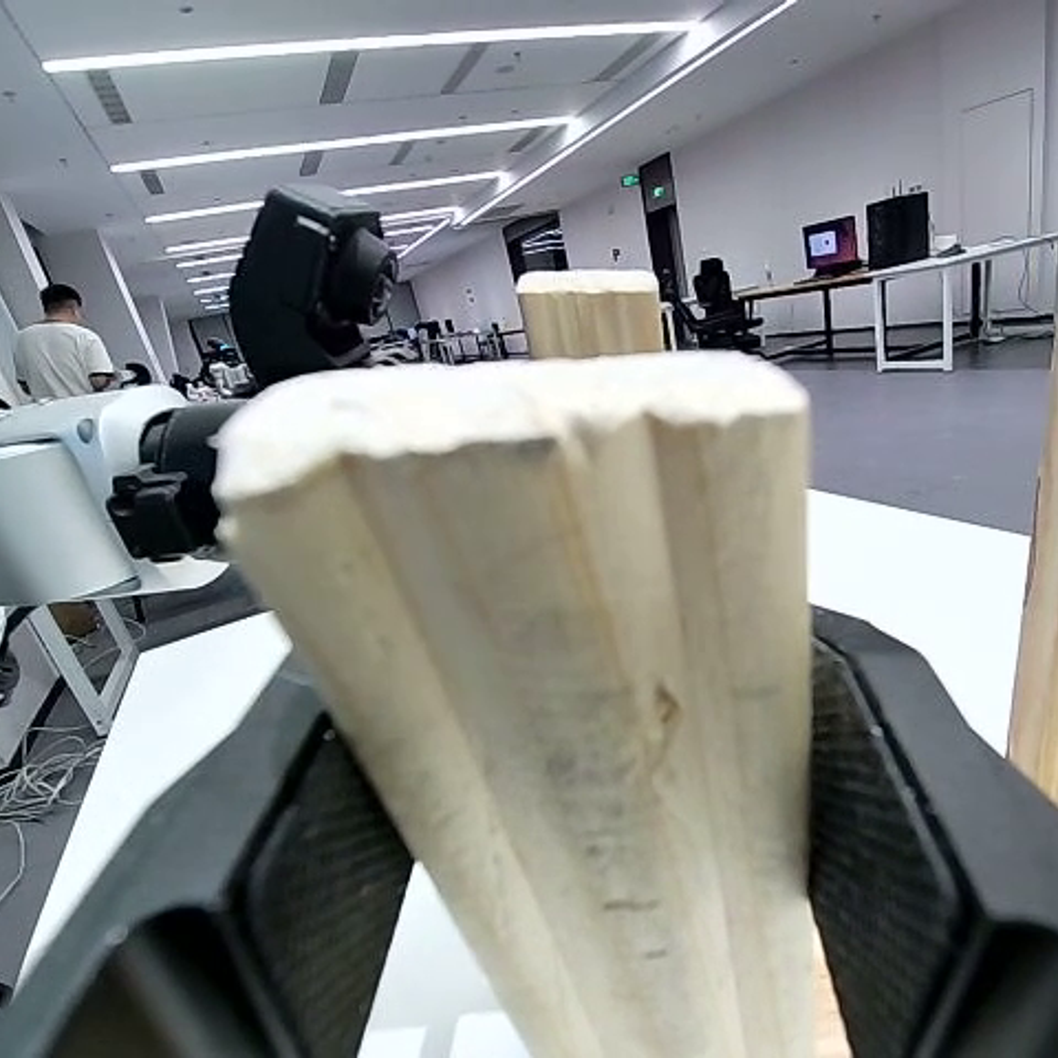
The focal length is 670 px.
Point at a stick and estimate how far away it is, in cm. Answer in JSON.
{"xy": [532, 567], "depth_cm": 5.8}
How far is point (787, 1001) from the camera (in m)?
0.085
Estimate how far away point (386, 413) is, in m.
0.056
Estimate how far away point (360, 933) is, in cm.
6.7
